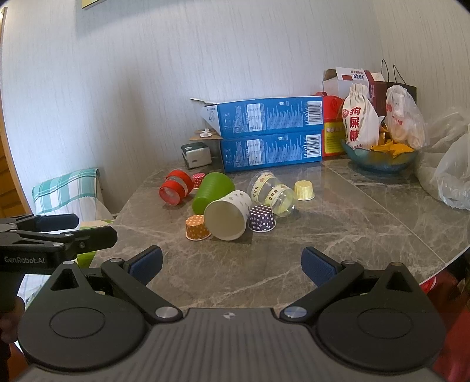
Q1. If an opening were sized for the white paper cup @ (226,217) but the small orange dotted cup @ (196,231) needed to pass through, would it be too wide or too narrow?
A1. Too wide

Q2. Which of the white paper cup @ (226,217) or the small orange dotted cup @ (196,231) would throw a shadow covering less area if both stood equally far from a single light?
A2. The small orange dotted cup

